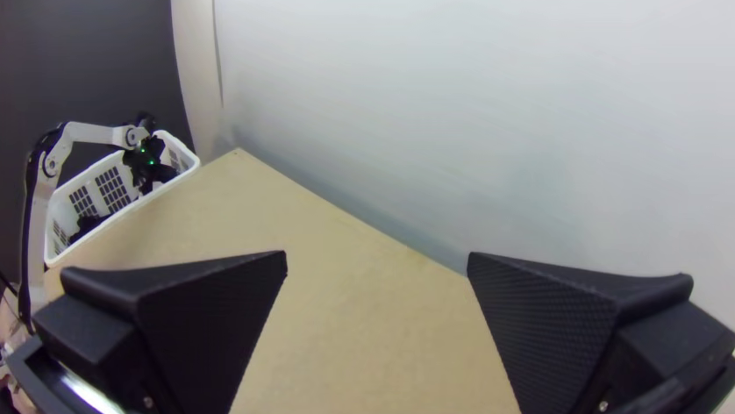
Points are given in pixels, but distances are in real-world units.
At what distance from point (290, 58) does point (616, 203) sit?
79.6 centimetres

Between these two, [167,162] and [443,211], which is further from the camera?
[167,162]

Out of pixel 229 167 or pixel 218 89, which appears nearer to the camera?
pixel 229 167

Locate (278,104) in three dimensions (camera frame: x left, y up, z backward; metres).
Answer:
(0.264, 0.295, -0.820)

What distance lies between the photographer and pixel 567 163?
0.42 metres

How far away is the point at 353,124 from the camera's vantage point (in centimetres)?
67.8

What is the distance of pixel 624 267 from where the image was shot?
16.41 inches

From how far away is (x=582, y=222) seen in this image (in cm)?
44.4

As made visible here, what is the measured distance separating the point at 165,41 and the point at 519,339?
5.745ft

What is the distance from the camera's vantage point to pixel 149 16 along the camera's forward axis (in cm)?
96.9

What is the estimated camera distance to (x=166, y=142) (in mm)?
862

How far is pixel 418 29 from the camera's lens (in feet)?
1.51

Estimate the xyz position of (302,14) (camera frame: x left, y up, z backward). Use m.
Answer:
(0.161, 0.452, -0.596)

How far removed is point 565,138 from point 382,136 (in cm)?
37.7

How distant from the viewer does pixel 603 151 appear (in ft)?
1.20

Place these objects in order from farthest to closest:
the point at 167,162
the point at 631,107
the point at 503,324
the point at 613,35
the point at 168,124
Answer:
the point at 168,124 → the point at 167,162 → the point at 631,107 → the point at 613,35 → the point at 503,324

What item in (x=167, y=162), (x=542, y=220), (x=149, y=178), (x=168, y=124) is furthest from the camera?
(x=168, y=124)

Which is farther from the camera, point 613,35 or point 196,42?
point 196,42

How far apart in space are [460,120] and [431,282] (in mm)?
294

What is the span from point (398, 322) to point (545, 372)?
0.42 metres

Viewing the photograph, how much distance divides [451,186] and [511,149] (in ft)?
0.51

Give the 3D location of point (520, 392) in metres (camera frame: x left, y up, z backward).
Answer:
(-0.044, -0.056, -0.068)

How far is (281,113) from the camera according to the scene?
32.76 inches
